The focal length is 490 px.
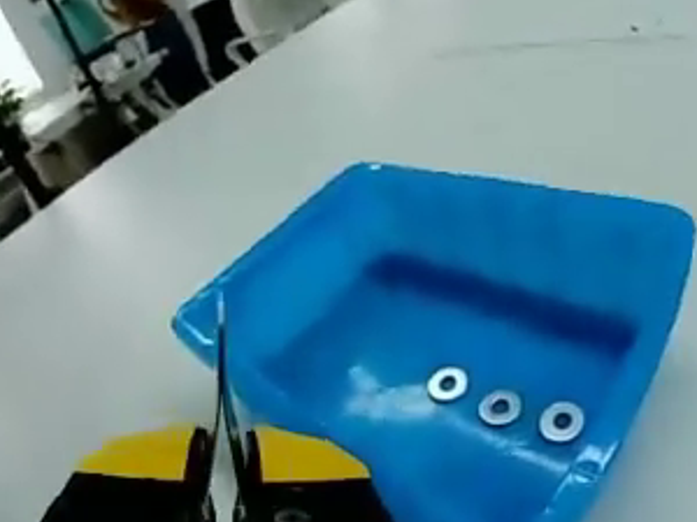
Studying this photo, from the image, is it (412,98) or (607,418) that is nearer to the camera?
(607,418)

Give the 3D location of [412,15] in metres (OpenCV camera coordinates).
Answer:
(0.116, -0.371, 0.692)

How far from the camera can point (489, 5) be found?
57.9cm

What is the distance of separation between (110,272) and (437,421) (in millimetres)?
300

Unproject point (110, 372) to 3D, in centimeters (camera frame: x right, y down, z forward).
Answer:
(-13.7, 7.1, 26.3)

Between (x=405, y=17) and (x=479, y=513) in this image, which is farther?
(x=405, y=17)

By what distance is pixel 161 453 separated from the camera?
8.5 centimetres

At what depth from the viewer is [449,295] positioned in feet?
0.73

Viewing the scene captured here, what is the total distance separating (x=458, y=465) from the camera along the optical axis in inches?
6.23

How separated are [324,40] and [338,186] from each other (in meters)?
0.62

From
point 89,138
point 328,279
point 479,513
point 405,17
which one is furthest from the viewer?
point 89,138

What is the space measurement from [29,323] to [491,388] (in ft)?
1.17

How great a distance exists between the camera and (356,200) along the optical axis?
0.794 ft

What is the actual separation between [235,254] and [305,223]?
4.39 inches

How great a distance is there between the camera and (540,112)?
0.32 m

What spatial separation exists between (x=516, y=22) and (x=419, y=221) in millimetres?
396

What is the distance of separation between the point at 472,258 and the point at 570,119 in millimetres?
157

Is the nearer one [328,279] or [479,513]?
[479,513]

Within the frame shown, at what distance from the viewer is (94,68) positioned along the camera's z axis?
183.0 centimetres

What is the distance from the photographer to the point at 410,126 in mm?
382

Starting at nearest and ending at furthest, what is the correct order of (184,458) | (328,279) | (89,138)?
1. (184,458)
2. (328,279)
3. (89,138)

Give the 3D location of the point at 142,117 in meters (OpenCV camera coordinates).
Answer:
(-1.014, -0.716, 2.216)

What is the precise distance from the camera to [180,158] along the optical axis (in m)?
0.54
